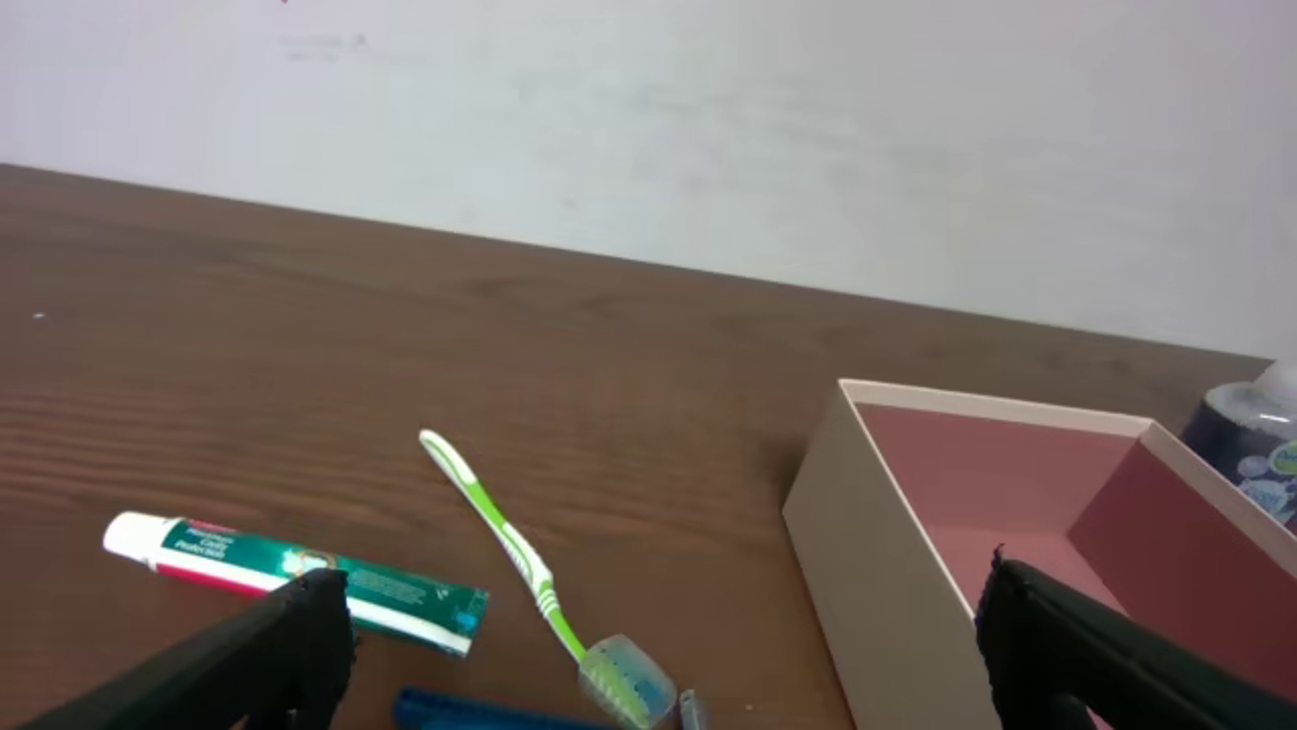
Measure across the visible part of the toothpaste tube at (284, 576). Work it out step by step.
Physical size ≈ 14.6 cm
Edges: (106, 532), (476, 625)
Size in the image = √((476 − 106)² + (625 − 532)²) = 382 px
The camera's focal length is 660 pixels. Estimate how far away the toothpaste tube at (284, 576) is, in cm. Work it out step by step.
Depth = focal length × physical size ÷ size in the image = 660 × 14.6 ÷ 382 = 25.2 cm
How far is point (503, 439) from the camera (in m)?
0.373
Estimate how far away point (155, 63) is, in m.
0.495
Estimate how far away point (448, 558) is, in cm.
29.7
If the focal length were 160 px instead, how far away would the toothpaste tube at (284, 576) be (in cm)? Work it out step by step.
Depth = focal length × physical size ÷ size in the image = 160 × 14.6 ÷ 382 = 6.1 cm
